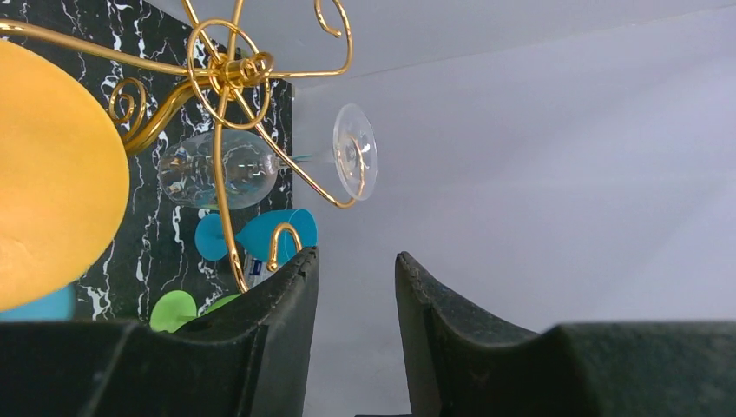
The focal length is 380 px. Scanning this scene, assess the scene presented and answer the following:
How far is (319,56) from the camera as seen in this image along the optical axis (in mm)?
697

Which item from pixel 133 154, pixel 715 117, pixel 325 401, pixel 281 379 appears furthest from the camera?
pixel 325 401

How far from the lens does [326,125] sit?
2.677 feet

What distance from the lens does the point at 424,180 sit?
0.706m

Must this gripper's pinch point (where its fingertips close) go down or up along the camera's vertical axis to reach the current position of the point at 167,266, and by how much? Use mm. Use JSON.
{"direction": "down", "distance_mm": 58}

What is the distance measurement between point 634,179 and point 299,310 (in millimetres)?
621

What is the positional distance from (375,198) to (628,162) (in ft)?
1.388

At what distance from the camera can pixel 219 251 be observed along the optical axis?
0.599 meters

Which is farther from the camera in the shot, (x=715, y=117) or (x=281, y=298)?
(x=715, y=117)

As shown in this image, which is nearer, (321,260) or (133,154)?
(133,154)

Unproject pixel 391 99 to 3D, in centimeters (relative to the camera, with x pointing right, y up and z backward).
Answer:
(6.1, 22.5, -75.1)

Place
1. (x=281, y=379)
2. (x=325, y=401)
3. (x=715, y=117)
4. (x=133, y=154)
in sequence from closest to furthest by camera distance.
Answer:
(x=281, y=379)
(x=133, y=154)
(x=715, y=117)
(x=325, y=401)

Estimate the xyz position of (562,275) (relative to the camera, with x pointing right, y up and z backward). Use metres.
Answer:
(0.320, -0.101, -0.591)

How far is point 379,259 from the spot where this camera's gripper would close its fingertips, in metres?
0.594

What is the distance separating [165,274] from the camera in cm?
51.5

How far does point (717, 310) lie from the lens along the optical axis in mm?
499

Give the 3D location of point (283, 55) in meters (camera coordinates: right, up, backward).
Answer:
(-0.143, 0.289, -0.689)

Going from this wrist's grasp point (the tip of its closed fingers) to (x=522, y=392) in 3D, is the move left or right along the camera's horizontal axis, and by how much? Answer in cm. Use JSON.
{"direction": "right", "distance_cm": 2.0}

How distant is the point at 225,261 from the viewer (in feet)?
2.024

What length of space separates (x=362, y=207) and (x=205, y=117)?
1.092 ft

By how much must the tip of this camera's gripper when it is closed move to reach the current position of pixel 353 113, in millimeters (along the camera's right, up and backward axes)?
(-3, 88, -119)

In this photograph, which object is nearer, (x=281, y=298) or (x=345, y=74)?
(x=281, y=298)

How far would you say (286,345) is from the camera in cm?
8.9

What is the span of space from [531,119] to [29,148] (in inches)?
25.90

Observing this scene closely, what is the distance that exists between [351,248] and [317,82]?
369 mm

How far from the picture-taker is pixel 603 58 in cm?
58.5

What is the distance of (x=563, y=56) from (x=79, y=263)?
0.704 metres
